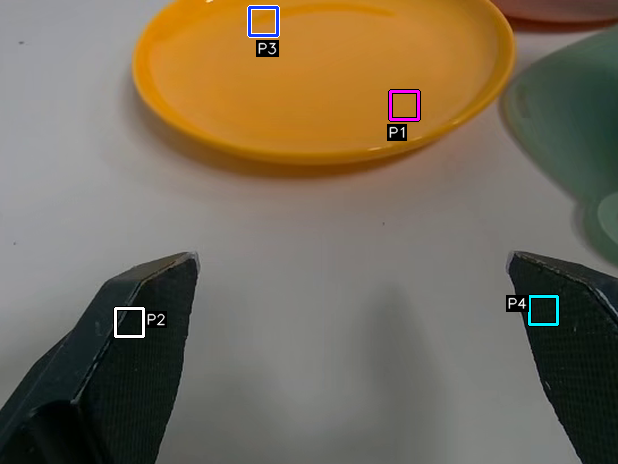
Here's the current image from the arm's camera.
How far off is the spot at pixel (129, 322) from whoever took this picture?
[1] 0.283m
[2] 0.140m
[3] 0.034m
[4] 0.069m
4
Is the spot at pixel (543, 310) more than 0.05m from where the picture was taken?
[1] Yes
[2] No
1
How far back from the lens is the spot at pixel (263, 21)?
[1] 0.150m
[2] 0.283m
2
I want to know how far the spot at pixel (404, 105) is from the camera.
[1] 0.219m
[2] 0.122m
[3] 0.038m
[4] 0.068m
1
